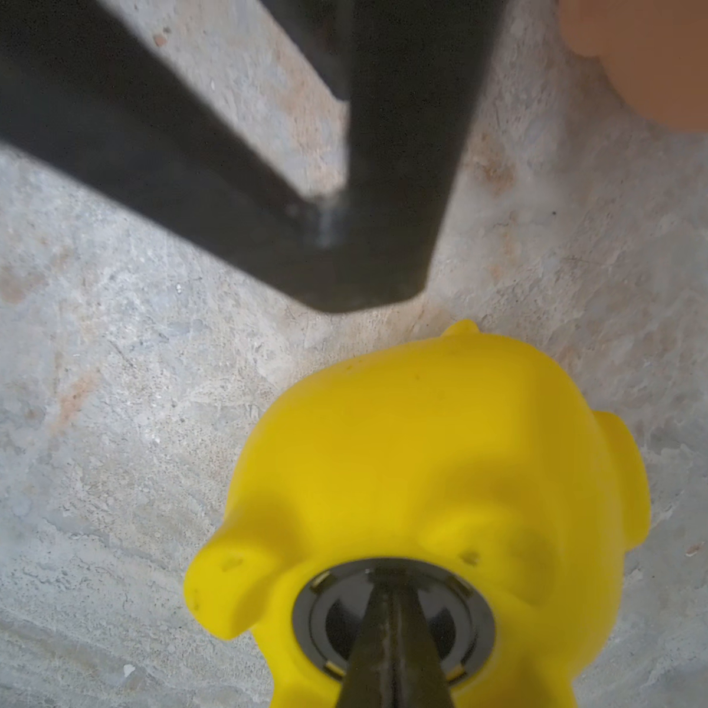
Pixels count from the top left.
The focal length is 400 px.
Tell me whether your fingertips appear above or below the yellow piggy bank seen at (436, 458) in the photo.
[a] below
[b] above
[a] below
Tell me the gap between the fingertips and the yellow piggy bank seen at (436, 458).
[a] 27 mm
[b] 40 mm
[b] 40 mm
